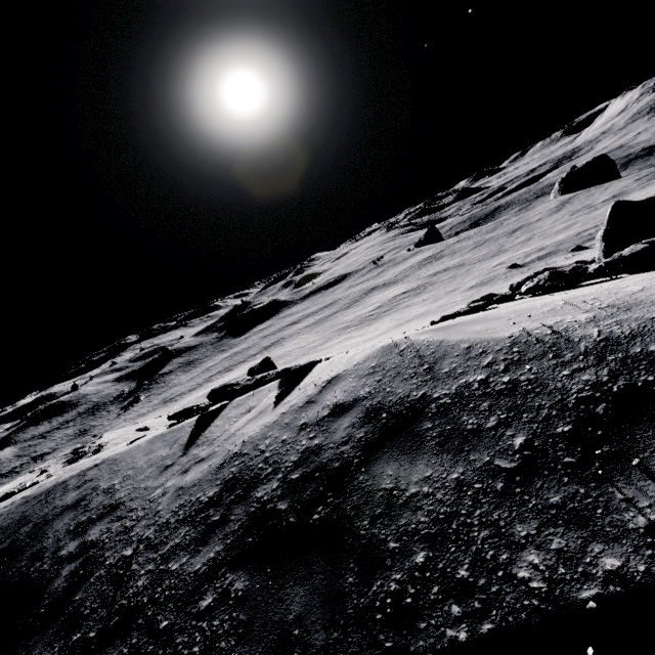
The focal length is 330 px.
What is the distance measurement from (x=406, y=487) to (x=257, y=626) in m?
1.80

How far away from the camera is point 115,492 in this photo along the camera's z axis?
7.95m

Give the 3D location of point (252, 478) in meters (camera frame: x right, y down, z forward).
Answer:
(-1.11, 2.24, 4.85)

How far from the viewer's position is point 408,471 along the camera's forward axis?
3.38m

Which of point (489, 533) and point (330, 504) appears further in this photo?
point (330, 504)

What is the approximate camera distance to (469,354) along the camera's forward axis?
441 cm

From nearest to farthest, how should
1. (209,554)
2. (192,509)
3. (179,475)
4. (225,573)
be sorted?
(225,573) < (209,554) < (192,509) < (179,475)

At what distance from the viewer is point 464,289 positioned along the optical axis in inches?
1619

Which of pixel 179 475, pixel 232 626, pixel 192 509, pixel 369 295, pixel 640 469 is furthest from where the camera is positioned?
pixel 369 295

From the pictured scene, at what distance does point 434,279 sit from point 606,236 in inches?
1741

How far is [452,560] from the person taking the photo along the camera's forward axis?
2.48m

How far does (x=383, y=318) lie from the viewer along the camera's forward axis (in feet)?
148

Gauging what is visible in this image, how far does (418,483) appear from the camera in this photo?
3.20m

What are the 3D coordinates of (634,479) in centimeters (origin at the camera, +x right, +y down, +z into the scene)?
(213, 106, 228)

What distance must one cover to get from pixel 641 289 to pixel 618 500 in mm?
3388

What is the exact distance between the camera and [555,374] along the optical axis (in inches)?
133

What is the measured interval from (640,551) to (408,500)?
1.61 m

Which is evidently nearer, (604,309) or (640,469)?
(640,469)

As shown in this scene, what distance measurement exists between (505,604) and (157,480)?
753cm

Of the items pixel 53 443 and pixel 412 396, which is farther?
pixel 53 443

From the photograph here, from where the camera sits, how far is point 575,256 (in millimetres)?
32500

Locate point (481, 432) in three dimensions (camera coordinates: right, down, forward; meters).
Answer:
(1.55, 1.05, 3.29)

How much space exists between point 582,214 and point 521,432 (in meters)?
64.4
